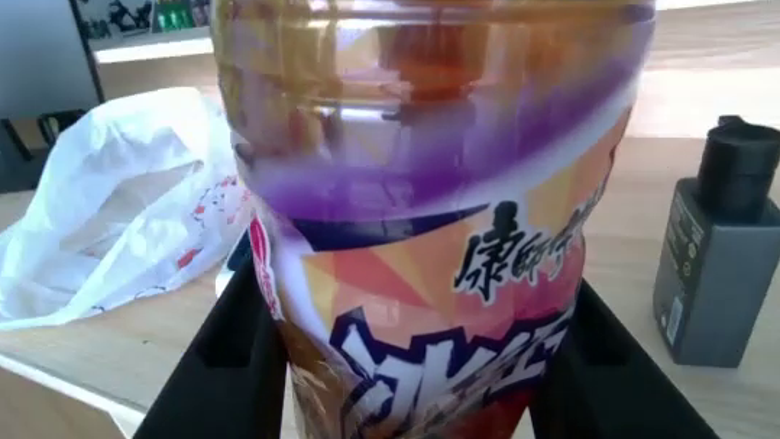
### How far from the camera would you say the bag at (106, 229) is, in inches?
23.3 in.

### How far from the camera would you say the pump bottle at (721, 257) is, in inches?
9.8 in.

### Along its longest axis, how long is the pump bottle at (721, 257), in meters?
0.141 m.

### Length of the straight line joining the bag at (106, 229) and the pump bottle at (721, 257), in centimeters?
61.7 cm.

